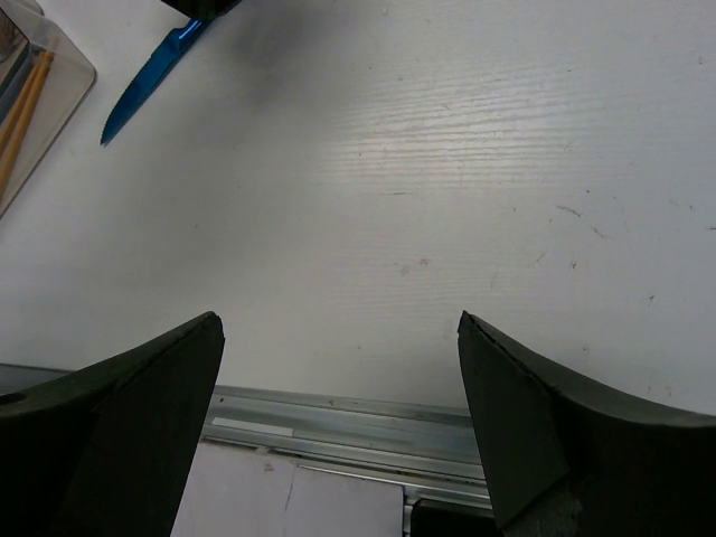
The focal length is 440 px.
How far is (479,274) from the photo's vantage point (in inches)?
12.06

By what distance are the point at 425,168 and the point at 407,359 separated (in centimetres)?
13.9

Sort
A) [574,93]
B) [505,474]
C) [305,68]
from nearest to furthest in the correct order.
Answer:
[505,474] → [574,93] → [305,68]

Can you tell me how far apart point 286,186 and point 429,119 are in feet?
0.384

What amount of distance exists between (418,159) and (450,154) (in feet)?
0.072

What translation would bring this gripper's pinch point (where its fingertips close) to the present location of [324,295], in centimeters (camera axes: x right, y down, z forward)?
(-1.9, -0.1, 18.9)

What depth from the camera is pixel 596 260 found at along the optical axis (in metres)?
0.286

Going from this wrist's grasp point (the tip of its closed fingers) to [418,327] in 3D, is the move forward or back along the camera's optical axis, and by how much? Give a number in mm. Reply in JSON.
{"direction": "forward", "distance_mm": 171}

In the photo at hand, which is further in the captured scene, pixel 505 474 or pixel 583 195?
pixel 583 195

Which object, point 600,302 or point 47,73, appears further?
point 47,73

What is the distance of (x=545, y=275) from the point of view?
295 millimetres

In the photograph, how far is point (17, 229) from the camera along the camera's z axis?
41.6cm

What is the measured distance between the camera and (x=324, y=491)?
1.137ft

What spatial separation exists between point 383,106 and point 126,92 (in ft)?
0.735

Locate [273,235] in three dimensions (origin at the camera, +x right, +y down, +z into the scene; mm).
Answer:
(-67, -31, 345)

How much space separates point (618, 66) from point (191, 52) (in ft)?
1.025

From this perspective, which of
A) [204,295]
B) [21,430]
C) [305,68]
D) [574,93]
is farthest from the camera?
[204,295]

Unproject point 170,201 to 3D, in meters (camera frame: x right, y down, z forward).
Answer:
(-0.158, -0.062, 0.368)

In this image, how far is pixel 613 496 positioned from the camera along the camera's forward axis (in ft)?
0.203

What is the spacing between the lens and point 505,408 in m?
0.102

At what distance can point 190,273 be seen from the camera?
0.368 meters

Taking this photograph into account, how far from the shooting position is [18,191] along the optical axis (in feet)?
1.349

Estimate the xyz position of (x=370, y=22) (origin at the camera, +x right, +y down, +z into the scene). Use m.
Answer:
(0.009, -0.181, 0.312)

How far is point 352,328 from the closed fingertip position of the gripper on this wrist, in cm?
18.7

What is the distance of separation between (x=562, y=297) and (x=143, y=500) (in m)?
0.272

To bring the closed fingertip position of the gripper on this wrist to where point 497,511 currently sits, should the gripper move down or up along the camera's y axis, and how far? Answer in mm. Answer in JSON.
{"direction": "down", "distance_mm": 43}

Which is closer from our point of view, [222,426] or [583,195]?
[583,195]
